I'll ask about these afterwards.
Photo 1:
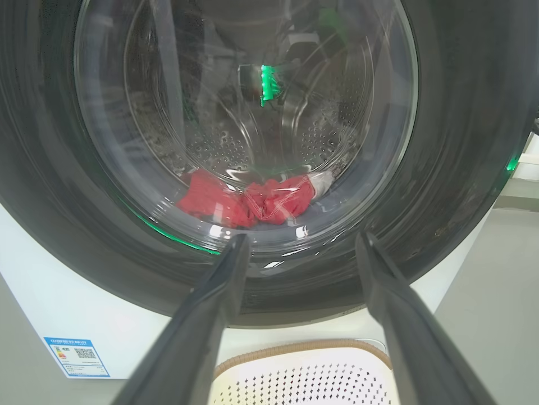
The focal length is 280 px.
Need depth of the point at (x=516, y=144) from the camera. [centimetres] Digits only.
20.5

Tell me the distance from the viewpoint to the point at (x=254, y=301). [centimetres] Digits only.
32.8

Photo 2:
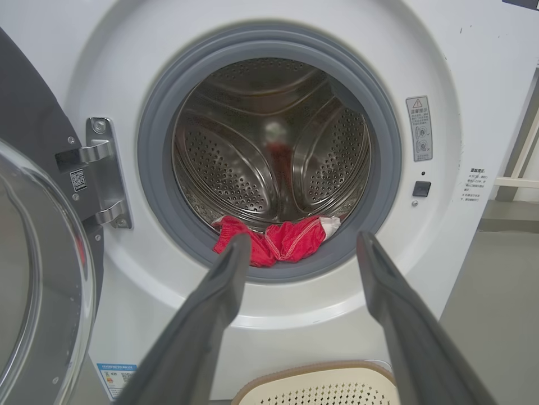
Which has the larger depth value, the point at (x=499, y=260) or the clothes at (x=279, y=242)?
point at (x=499, y=260)

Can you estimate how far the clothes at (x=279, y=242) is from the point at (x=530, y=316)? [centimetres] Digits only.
90.4

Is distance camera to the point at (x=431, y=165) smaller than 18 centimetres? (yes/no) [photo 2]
No

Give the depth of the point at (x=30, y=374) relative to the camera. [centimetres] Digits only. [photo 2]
24.9

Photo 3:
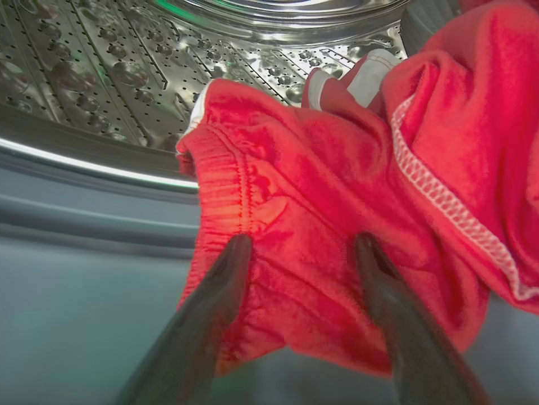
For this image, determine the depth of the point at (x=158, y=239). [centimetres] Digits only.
12.3

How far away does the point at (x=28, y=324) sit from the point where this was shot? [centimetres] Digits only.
9.2

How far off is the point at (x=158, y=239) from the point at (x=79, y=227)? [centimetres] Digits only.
3.0

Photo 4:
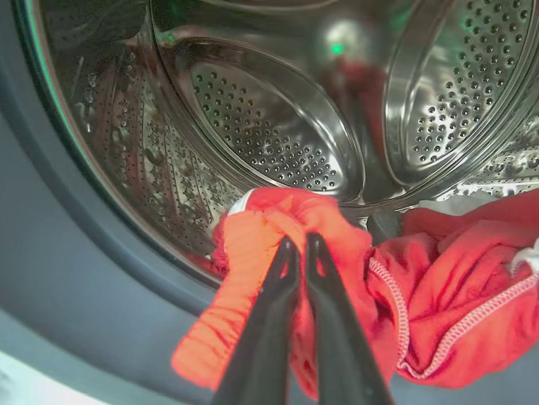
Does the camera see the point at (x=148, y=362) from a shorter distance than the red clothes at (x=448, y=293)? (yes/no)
No

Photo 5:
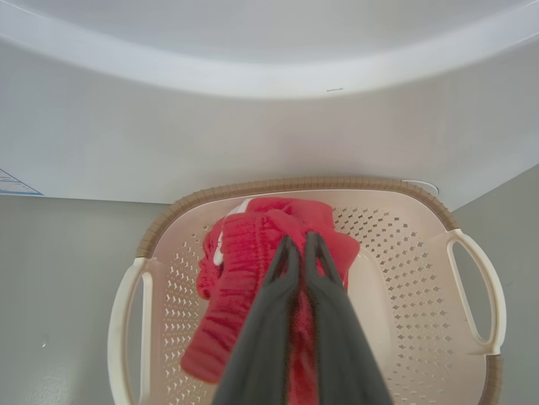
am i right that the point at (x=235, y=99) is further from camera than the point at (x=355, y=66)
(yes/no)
Yes

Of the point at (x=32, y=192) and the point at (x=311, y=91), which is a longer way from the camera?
point at (x=32, y=192)

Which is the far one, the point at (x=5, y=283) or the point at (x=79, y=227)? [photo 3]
point at (x=79, y=227)

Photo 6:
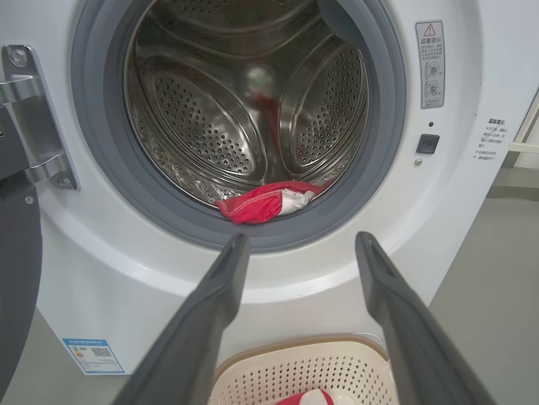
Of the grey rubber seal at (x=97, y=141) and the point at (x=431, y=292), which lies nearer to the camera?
grey rubber seal at (x=97, y=141)

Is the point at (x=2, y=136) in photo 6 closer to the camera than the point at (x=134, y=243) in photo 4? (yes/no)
No

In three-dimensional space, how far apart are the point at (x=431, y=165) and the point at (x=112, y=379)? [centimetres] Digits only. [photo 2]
63.5

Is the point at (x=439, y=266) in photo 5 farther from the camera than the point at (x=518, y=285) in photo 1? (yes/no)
No

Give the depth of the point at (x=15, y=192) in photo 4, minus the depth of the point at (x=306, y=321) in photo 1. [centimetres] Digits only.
-19.2

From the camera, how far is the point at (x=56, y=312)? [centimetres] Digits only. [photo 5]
32.7

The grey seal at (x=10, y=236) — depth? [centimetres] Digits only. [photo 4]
12.8

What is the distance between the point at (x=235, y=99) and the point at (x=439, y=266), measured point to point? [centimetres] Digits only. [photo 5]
22.6

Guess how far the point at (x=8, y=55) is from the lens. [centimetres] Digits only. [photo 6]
25.8

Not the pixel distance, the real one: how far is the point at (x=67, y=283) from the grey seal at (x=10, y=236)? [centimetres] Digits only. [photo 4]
3.4

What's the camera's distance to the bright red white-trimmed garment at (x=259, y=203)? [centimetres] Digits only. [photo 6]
39.7

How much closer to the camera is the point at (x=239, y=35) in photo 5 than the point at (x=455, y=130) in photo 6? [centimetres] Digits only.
11.2

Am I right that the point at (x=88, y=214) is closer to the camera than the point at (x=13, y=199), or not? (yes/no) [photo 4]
No

